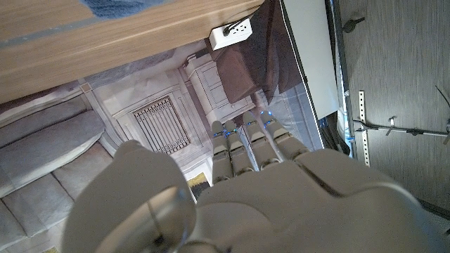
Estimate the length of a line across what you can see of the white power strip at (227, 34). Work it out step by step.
Physical span: about 15.1 cm
Opposite edges: (210, 40), (251, 27)
Span in the image = sqrt((251 - 210)^2 + (40 - 27)^2) = 43 px
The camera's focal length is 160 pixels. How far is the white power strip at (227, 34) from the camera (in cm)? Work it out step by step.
Depth = focal length * physical span / span in the image = 160 * 15.1 / 43 = 56.2 cm
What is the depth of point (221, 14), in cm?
45.0
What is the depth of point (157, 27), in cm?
38.7
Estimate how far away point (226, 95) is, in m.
0.628
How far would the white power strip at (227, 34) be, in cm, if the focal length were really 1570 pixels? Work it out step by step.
Depth = focal length * physical span / span in the image = 1570 * 15.1 / 43 = 551.3 cm
